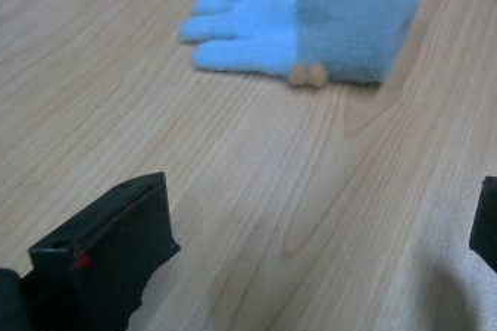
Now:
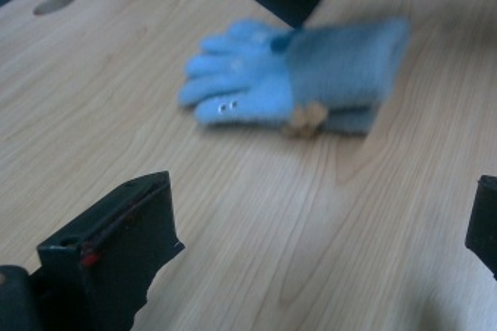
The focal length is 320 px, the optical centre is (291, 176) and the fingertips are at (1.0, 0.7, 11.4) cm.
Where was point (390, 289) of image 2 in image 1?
[401, 243]
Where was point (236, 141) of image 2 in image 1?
[237, 86]
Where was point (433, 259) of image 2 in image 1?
[446, 216]
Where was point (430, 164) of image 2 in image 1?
[446, 118]
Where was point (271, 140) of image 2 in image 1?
[275, 87]
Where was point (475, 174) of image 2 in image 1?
[494, 132]
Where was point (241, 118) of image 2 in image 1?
[241, 68]
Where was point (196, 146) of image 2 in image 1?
[193, 90]
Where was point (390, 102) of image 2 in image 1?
[406, 52]
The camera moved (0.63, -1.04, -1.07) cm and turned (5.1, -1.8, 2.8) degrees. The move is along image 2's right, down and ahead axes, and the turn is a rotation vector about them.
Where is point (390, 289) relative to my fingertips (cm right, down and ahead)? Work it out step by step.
Match in image 1: (401, 243)
Lens distortion: small
With the camera's turn undone = (401, 243) rotated by (-5.1, 1.8, -2.8) degrees = (419, 268)
Parallax in x = 419 - 390 = 29 px
Pixels from centre = 419 - 291 = 128 px
Depth = (focal length * move right - pixels from centre * move ahead) / parallax = (320 * 0.63 - 128 * (-1.07)) / 29 = (201.6 - (-136.96)) / 29 = 338.56 / 29 = 11.7 cm
Right of the camera = (x - centre x) * depth / focal length = (390 - 291) * 11.7 / 320 = 3.6 cm
Down from the camera = (y - centre y) * depth / focal length = (289 - 176) * 11.7 / 320 = 4.1 cm
From the fingertips = (right, down, depth) - fingertips = (3.6, 4.1, 11.7) - (1.0, 0.7, 11.4) = (2.6, 3.4, 0.3) cm
Would the fingertips close on that exact spot? no
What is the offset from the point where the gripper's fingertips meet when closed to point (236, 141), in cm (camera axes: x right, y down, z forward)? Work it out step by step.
Match in image 1: (237, 86)
Lens distortion: small
With the camera's turn undone = (237, 86) rotated by (-5.1, 1.8, -2.8) degrees = (245, 119)
Parallax in y = 119 - 141 = -22 px
Pixels from centre = 119 - 176 = -57 px
Depth = (focal length * move down - pixels from centre * move ahead) / parallax = (320 * (-1.04) - (-57) * (-1.07)) / (-22) = (-332.8 - 60.99) / (-22) = -393.79 / (-22) = 17.9 cm
Right of the camera = (x - centre x) * depth / focal length = (236 - 291) * 17.9 / 320 = -3.1 cm
Down from the camera = (y - centre y) * depth / focal length = (141 - 176) * 17.9 / 320 = -2.0 cm
From the fingertips = (right, down, depth) - fingertips = (-3.1, -2.0, 17.9) - (1.0, 0.7, 11.4) = (-4.1, -2.7, 6.5) cm
Would the fingertips close on that exact spot? no
